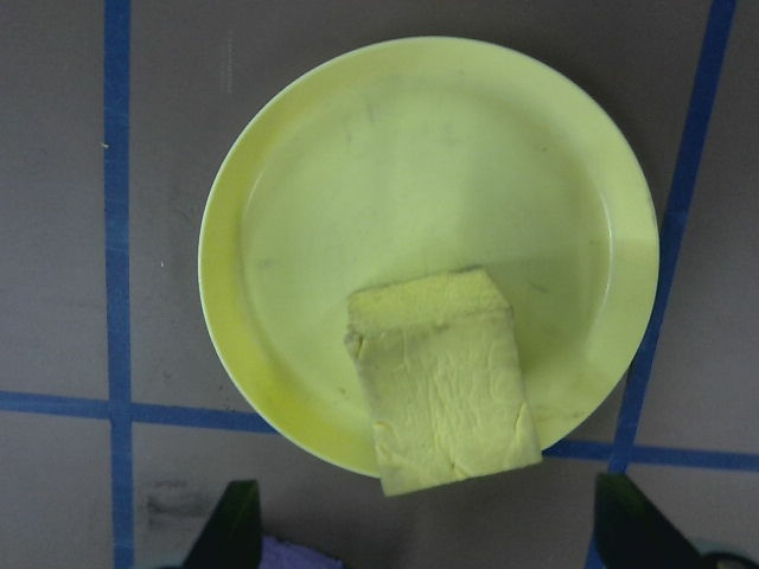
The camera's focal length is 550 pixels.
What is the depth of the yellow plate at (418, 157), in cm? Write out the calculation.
Actual size ≈ 18.3 cm
Opposite edges: (200, 288), (652, 213)
Size in the image = √((652 - 200)² + (288 - 213)²) = 458 px
Distance = focal length · actual size / size in the image = 550 · 18.3 / 458 = 22.0 cm
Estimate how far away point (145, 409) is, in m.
0.253
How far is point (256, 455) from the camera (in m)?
0.260
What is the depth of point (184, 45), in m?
0.215
